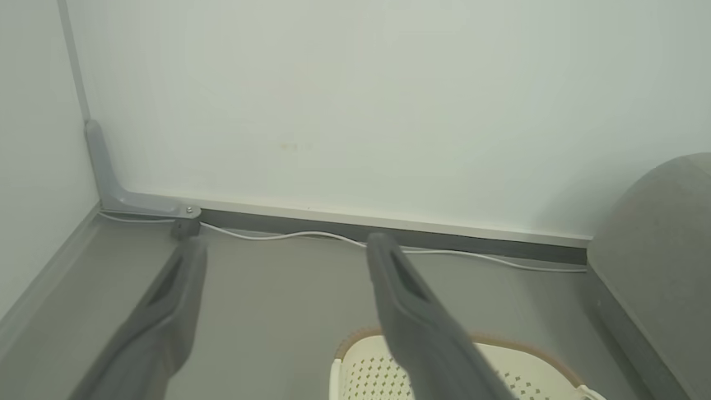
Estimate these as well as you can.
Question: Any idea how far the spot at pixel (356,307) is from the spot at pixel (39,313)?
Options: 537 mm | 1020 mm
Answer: 537 mm

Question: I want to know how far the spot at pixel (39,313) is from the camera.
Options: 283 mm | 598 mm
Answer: 598 mm

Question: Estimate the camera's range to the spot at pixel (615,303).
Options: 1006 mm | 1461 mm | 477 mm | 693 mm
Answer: 693 mm

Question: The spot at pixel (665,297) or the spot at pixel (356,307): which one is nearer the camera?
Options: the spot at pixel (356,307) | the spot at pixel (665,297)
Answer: the spot at pixel (665,297)

